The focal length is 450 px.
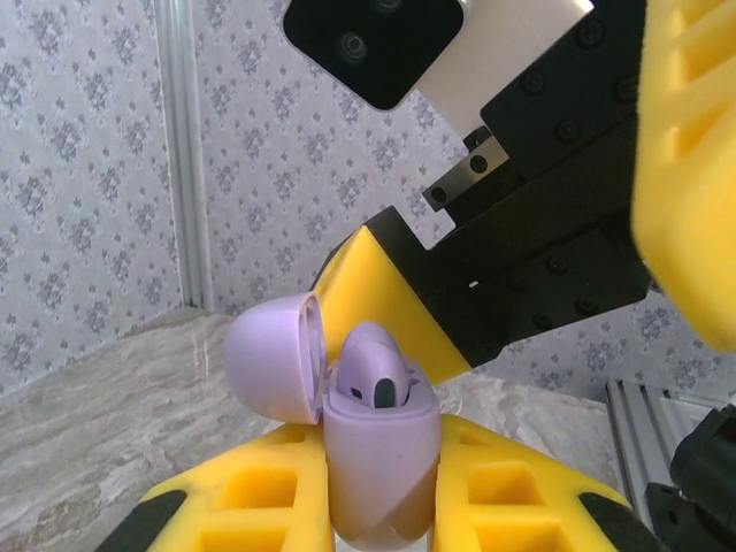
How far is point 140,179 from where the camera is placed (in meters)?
0.736

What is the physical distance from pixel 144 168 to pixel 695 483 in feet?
2.623

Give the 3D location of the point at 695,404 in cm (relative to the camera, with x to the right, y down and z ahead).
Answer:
(44.8, 17.4, 60.7)

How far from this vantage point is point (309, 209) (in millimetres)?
774

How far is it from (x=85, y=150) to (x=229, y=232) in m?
0.273

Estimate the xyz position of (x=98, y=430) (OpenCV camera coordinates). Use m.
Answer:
(-0.302, 0.174, 0.505)

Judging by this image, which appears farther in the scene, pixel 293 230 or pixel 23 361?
pixel 293 230

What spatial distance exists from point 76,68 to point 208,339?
1.383ft

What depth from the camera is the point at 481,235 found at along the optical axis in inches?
5.67

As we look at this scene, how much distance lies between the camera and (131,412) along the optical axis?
21.21 inches

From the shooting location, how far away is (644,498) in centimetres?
44.5

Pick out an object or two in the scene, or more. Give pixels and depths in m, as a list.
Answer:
- lavender charging case (382, 454): 0.066 m

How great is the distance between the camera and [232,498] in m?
0.066

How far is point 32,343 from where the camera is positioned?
603mm

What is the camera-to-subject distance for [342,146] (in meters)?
0.721

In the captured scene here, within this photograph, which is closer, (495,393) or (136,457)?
(136,457)

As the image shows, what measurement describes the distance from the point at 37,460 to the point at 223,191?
0.505m

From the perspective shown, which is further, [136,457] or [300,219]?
[300,219]
